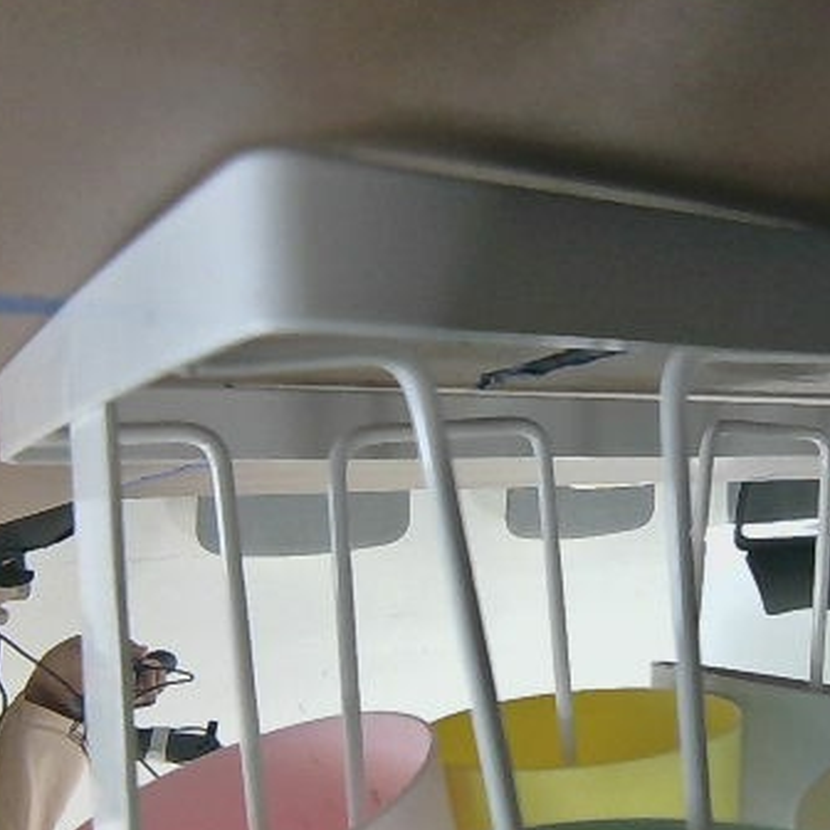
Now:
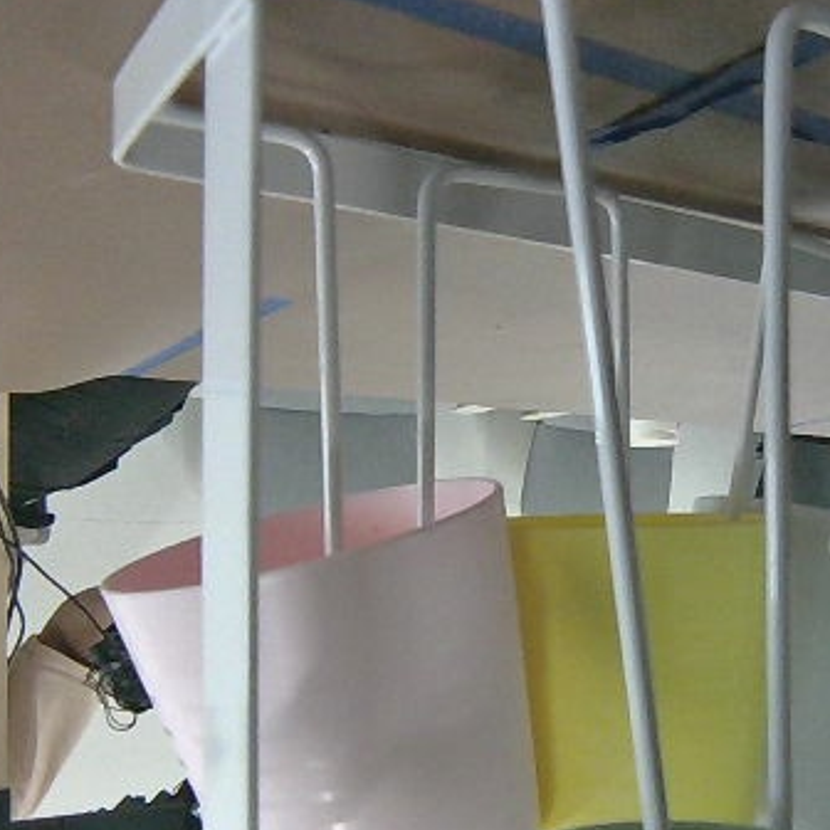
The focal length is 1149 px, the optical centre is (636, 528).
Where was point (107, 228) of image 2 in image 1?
hidden
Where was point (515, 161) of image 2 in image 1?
hidden
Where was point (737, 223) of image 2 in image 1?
hidden
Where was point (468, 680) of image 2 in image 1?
out of view
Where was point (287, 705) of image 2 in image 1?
out of view
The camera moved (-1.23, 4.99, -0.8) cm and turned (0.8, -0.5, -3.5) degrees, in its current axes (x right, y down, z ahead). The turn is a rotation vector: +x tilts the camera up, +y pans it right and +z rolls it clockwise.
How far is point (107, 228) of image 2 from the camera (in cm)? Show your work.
Match in image 1: hidden, so can't triangulate
Depth ~ 29.2 cm
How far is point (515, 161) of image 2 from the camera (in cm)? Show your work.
Match in image 1: hidden, so can't triangulate
Depth ~ 24.4 cm
